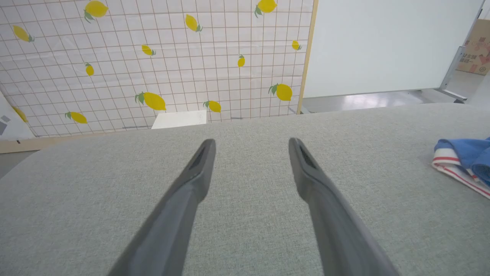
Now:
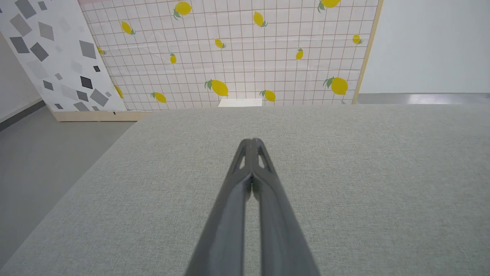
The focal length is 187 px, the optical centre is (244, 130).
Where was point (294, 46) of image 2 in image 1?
[235, 53]
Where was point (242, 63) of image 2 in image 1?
[178, 72]
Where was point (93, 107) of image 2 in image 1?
out of view
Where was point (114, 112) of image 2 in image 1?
[18, 141]
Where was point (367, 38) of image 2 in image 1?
[305, 44]
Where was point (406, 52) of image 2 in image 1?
[340, 57]
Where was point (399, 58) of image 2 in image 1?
[334, 63]
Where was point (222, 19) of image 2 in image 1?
[148, 22]
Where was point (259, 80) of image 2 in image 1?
[201, 90]
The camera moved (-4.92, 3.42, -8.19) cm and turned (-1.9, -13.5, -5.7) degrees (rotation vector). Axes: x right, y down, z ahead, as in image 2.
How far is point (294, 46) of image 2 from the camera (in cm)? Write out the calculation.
In image 1: (235, 53)
Lens distortion: small
With the camera's turn undone = (235, 53) rotated by (1.9, 13.5, 5.7) degrees = (288, 46)
Shift in x = 288 - 294 = -6 px, too small to triangulate
Depth by eye ≈ 80.9 cm
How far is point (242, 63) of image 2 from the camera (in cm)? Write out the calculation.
In image 1: (178, 72)
Lens distortion: small
With the camera's turn undone = (178, 72) rotated by (1.9, 13.5, 5.7) degrees = (230, 64)
Shift in x = 230 - 242 = -12 px
Pixels from centre = 230 - 244 = -14 px
Depth = (focal length * move right - pixels from centre * move ahead) / shift = (187 * (-4.92) - (-14) * (-8.19)) / (-12) = (-920.04 - 114.66) / (-12) = -1034.7 / (-12) = 86.2 cm
